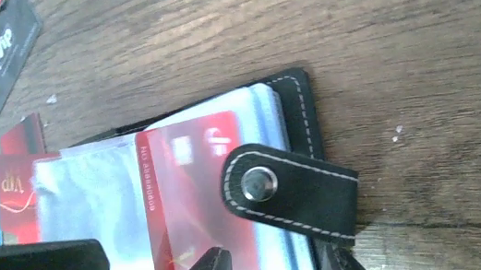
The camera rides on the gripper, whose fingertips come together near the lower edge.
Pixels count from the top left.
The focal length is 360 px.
how far to strafe and how far to raise or lower to aim at the dark grey card at <15, 29>
Give it in cm. Answer in a sentence.
Go 17.3 cm left and 3.8 cm up.
Tell me how to nudge the arm so it's aiming right at the red credit card at <183, 155>. Give it in cm. Answer in a sentence.
Go 3.6 cm left and 0.7 cm up.
How much approach distance remains between the fingertips and the red credit card at <183, 155>, in cm? Tell me briefly.
5.1 cm in the pointing direction.
How far forward, along the gripper's axis, is the dark grey card at <15, 29> from the tips of the jaws, in cm? Tell me briefly.
17.1 cm ahead.
